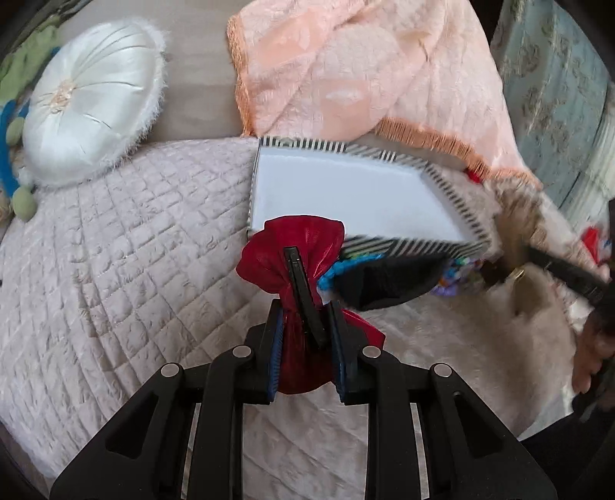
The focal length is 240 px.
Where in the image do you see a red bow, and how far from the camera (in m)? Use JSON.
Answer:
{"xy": [296, 250], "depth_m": 0.124}

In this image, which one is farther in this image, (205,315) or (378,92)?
(378,92)

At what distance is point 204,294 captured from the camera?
19.5cm

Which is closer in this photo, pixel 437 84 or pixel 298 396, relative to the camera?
pixel 298 396

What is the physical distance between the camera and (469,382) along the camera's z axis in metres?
0.160

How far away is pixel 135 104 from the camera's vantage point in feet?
0.879

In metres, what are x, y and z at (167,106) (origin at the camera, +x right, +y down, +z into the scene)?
(-0.301, -0.321, 0.384)

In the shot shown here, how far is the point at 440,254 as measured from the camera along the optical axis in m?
0.191

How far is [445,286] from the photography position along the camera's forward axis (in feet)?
0.765

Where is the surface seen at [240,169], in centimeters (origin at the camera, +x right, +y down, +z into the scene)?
(-9.8, -12.9, 34.1)

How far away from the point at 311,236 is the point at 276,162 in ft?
0.888

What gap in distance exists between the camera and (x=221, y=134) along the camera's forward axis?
45.9 cm

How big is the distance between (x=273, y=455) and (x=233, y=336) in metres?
0.098

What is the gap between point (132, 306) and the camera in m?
0.172

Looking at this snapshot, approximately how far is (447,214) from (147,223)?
1.483 ft

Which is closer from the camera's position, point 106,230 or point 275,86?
point 106,230

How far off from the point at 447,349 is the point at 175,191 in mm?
382

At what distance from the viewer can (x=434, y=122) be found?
427 mm
